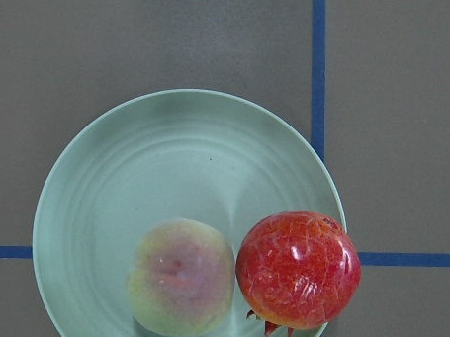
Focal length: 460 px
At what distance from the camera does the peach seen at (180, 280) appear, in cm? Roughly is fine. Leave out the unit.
29

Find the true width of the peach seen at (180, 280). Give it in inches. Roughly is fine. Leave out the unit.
3

